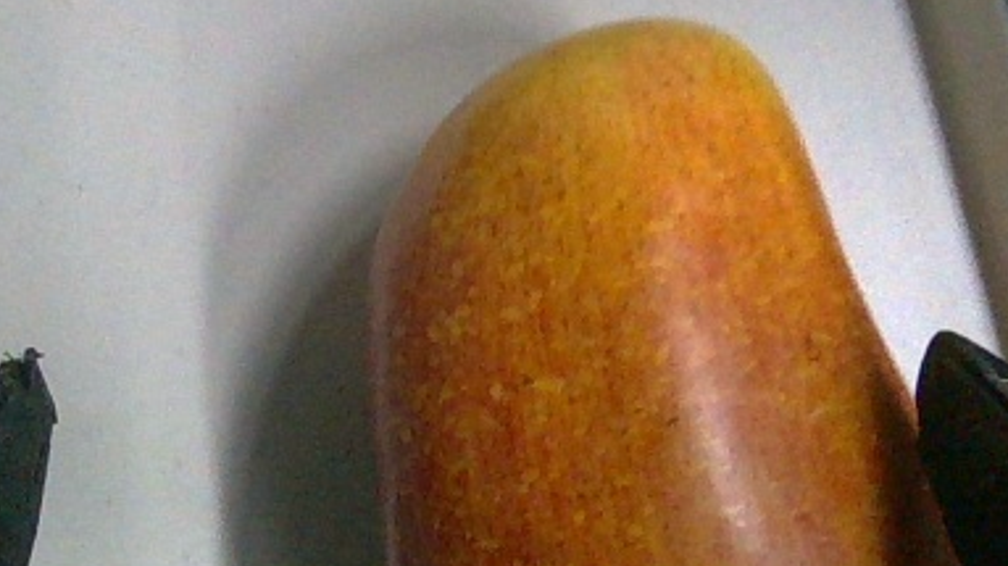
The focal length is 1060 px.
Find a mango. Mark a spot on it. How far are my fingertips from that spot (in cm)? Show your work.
Where the fingertips would meet: at (480, 396), depth ≈ 10.0 cm
Mango: at (646, 401), depth ≈ 9.2 cm
Forward = object depth − fingertip depth = 9.2 − 10.0 = -0.8 cm
Right of the fingertips ≈ 1.4 cm
Down from the fingertips ≈ -0.1 cm
Straight-line distance = √(forward² + right² + down²) = √((-0.8)² + 1.4² + (-0.1)²) = 1.6 cm
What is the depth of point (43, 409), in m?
0.101
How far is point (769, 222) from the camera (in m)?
0.101
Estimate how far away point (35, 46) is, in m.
0.160
